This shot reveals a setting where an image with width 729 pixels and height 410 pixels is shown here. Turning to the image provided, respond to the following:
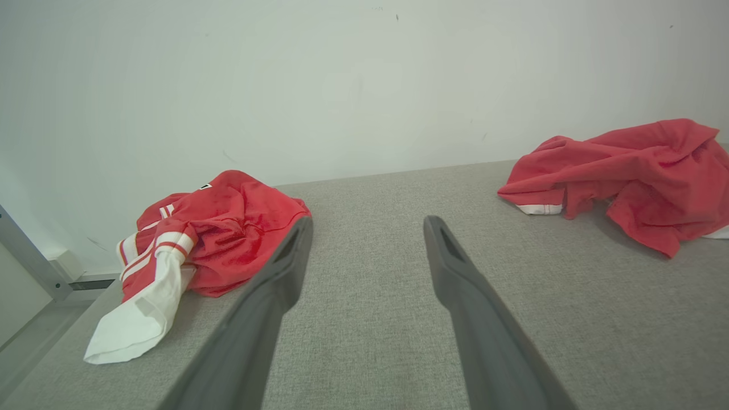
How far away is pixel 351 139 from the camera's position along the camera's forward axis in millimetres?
645

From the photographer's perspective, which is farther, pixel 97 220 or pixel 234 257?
pixel 97 220

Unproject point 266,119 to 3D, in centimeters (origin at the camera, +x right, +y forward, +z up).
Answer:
(-22.2, 62.2, 22.2)

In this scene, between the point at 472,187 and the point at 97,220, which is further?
the point at 97,220

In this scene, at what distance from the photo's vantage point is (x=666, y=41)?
0.543 meters

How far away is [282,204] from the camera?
0.330m

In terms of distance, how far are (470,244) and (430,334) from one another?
0.369 feet

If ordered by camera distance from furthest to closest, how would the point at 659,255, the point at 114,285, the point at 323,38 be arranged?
the point at 323,38 > the point at 114,285 > the point at 659,255

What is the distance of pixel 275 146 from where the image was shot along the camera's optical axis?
0.650 m

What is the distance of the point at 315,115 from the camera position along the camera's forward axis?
2.034 feet

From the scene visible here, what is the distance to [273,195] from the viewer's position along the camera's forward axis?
33.9 cm

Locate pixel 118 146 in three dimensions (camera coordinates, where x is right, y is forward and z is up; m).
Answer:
(-0.589, 0.638, 0.172)

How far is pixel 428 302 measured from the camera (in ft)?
0.776

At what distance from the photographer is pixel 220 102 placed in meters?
0.602

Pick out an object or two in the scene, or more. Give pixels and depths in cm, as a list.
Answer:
- garment (621, 165): 24.6 cm

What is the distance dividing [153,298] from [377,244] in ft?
0.675

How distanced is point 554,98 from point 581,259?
51.6 centimetres

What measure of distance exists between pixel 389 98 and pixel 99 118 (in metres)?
0.665
